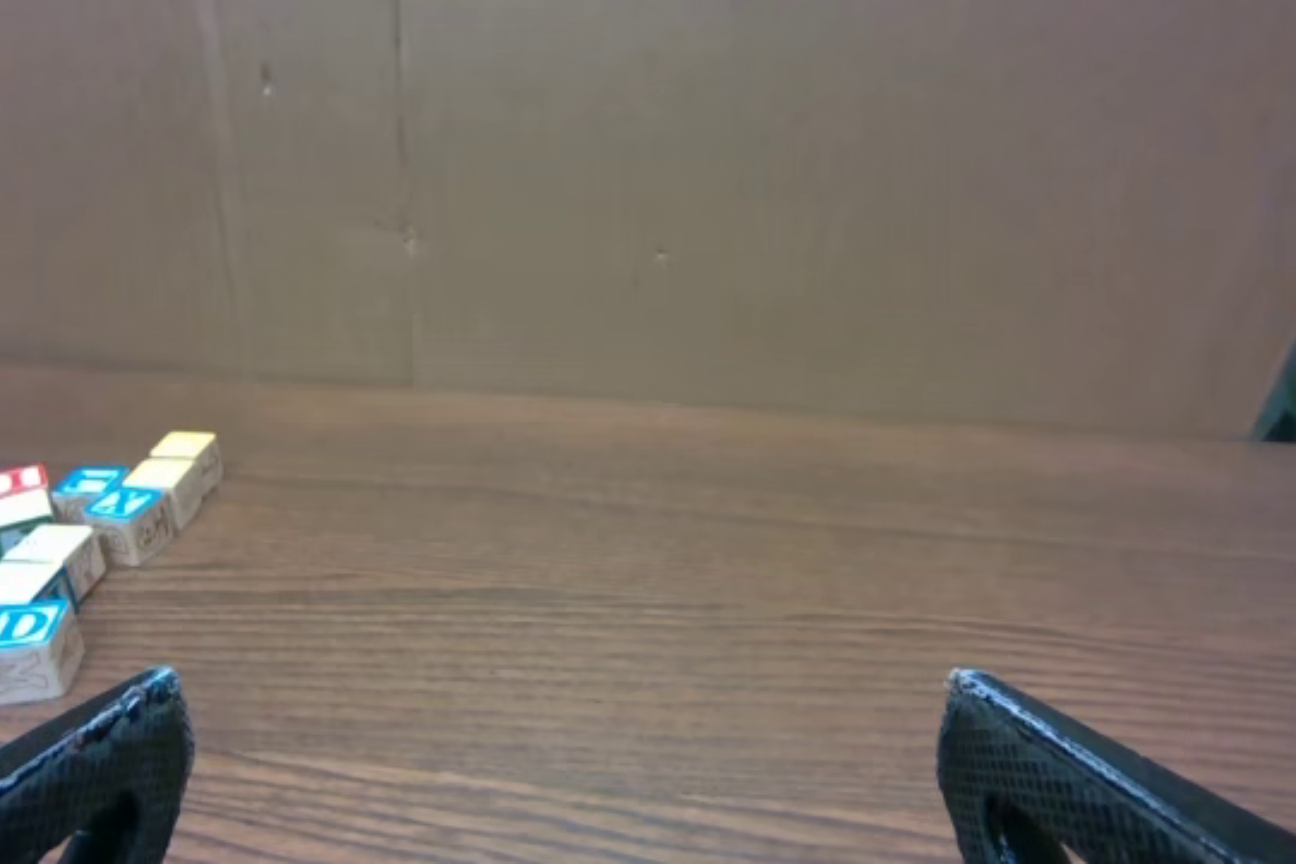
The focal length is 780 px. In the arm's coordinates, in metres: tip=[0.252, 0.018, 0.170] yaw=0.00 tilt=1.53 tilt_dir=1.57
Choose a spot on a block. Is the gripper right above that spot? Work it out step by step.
Block: at (25, 649)
Where the gripper would land: below the picture
Gap right in the picture ≈ -0.215 m
Gap up in the picture ≈ 0.173 m
Picture right, in the arm's axes = (cos(yaw), sin(yaw)) = (cos(0.00), sin(0.00)) = (1.000, 0.000)
Picture up, in the arm's axes = (-sin(yaw), cos(yaw)) = (0.000, 1.000)
Move = gap right × picture right + gap up × picture up = -0.215 × (1.000, 0.000) + 0.173 × (0.000, 1.000) = (-0.215, 0.173) m
Goal = tip + move = (0.252, 0.018) + (-0.215, 0.173) = (0.037, 0.191) m
Length of the move = √((-0.215)² + 0.173²) = 0.276 m
Lined up (within 0.02 m)? 0.276 ≥ 0.02, so no
